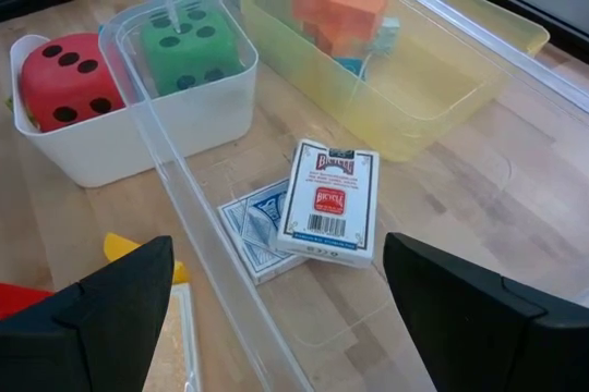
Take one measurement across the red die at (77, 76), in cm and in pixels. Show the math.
Real span ~ 7.1 cm
Endpoints: (23, 96), (107, 66)
Apparent span = sqrt((107 - 23)**2 + (96 - 66)**2) = 89 px
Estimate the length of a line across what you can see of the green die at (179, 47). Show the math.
Real span ~ 7.7 cm
Endpoints: (146, 57), (232, 33)
Apparent span = sqrt((232 - 146)**2 + (57 - 33)**2) = 89 px
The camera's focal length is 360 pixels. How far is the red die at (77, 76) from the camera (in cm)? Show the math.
Distance from the camera = focal length * real span / apparent span = 360 * 7.1 / 89 = 28.7 cm
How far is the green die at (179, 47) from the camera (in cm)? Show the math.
Distance from the camera = focal length * real span / apparent span = 360 * 7.7 / 89 = 31.1 cm
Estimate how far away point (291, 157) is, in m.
0.335
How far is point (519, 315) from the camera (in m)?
0.060
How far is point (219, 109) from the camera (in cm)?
30.0
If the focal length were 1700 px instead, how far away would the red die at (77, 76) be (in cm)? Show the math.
Distance from the camera = focal length * real span / apparent span = 1700 * 7.1 / 89 = 135.6 cm
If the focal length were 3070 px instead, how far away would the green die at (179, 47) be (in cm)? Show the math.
Distance from the camera = focal length * real span / apparent span = 3070 * 7.7 / 89 = 265.6 cm
